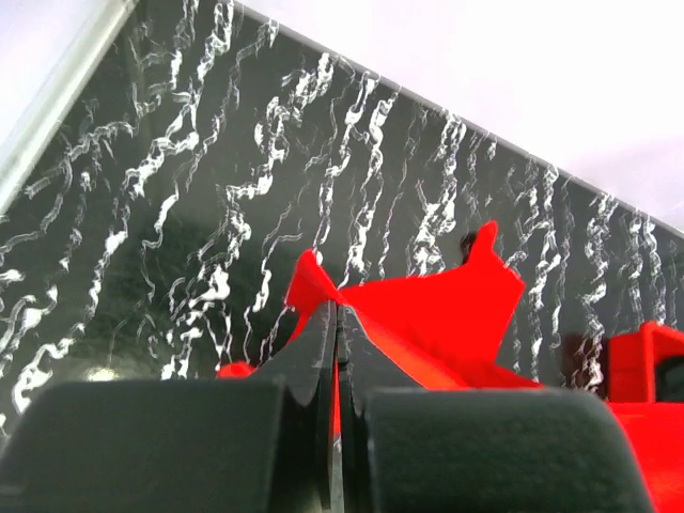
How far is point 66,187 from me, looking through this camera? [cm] 46.6
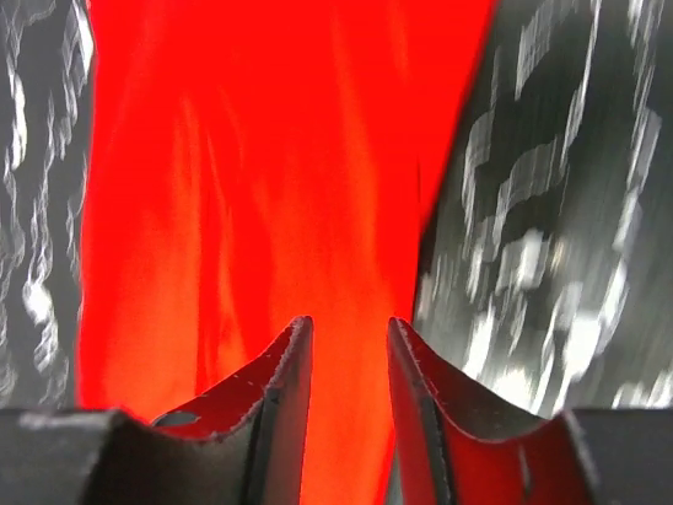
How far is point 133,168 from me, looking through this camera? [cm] 31.0
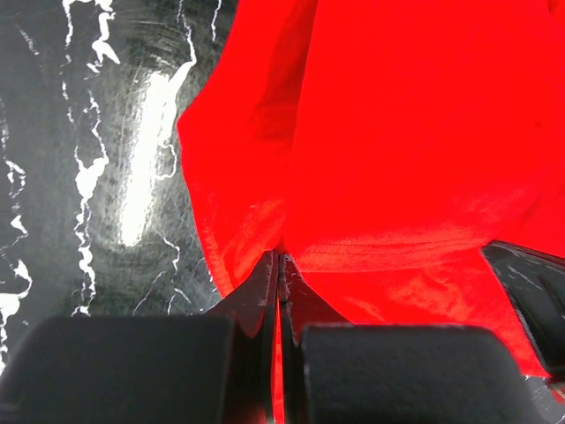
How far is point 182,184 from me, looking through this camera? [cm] 20.7
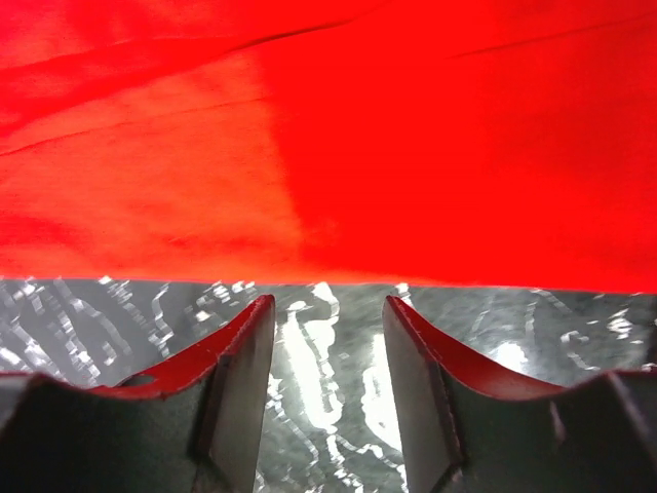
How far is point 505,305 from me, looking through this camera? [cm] 16.8
